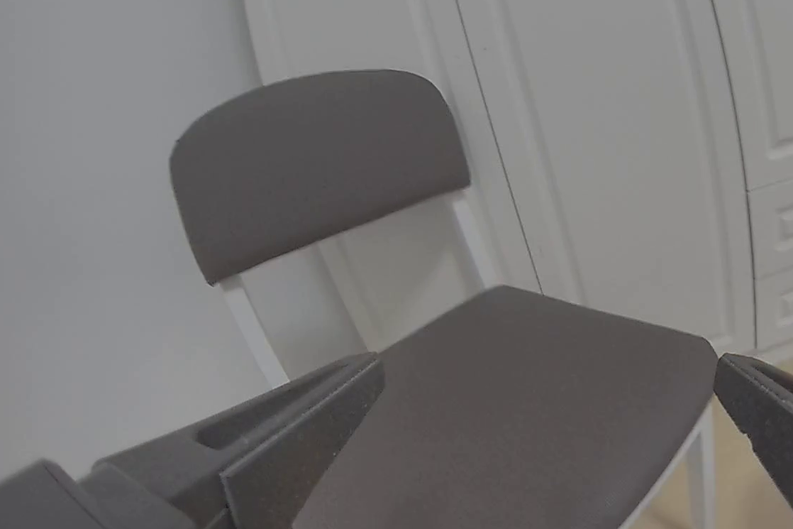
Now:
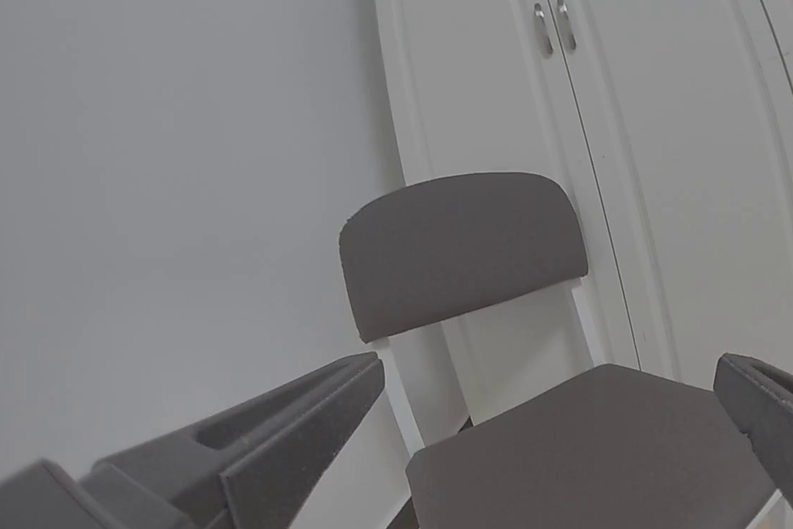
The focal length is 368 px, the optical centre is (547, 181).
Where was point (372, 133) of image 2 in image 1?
[242, 49]
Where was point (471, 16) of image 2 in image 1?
out of view
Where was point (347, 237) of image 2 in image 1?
[181, 155]
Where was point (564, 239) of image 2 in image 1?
[442, 148]
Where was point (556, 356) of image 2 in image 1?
[447, 279]
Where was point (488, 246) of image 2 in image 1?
[345, 158]
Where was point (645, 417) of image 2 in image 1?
[533, 346]
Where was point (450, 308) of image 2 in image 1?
[304, 234]
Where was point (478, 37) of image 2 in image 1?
out of view
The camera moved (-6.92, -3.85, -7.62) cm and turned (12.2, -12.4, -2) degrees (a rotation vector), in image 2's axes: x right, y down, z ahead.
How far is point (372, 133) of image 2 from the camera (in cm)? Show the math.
Match in image 1: (242, 49)
Lens distortion: too large to triangulate
Depth by eye ≈ 103.0 cm
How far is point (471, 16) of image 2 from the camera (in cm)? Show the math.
Match in image 1: out of view, so can't triangulate
Depth by eye ≈ 72.0 cm
